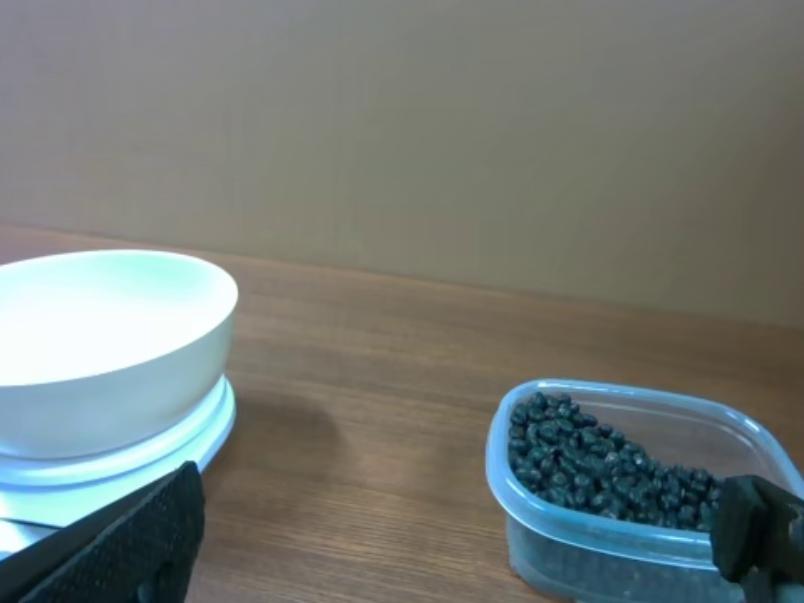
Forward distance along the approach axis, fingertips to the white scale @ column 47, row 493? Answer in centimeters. 14.1
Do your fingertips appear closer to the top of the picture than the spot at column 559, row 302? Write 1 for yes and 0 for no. 0
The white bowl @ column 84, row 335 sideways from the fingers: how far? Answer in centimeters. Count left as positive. 26.4
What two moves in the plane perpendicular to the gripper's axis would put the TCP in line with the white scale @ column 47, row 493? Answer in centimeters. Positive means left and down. 22.2, 13.8
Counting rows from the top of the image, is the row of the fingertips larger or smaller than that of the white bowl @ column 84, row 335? larger
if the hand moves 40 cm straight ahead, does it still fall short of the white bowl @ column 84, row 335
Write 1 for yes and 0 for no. 0
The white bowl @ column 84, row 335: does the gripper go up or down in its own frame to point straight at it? down
